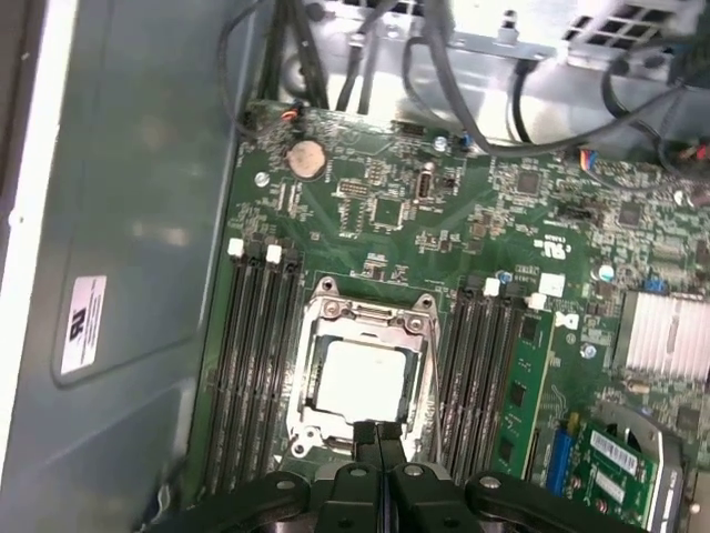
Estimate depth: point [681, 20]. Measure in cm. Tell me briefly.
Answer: Looks like 21.3 centimetres.
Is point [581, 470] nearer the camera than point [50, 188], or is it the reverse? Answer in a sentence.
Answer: Pretty sure it's point [50, 188].
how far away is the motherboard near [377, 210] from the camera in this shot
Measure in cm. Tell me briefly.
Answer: Approximately 24.5 centimetres.
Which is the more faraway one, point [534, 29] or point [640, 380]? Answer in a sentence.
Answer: That would be point [640, 380].
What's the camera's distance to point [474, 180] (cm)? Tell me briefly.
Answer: 24.3 centimetres, roughly.
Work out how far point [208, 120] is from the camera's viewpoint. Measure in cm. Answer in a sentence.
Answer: I'd estimate 20.6 centimetres.
